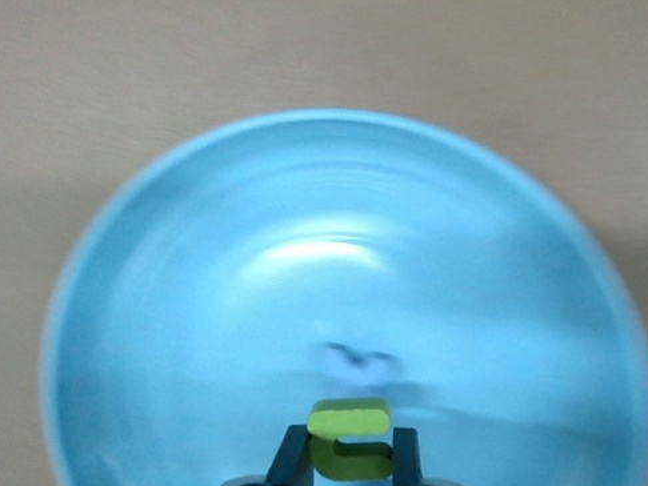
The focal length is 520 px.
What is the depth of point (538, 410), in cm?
17.8
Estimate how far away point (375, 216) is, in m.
0.177
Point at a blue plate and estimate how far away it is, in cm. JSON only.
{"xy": [308, 256], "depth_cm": 18.3}
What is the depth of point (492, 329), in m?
0.178
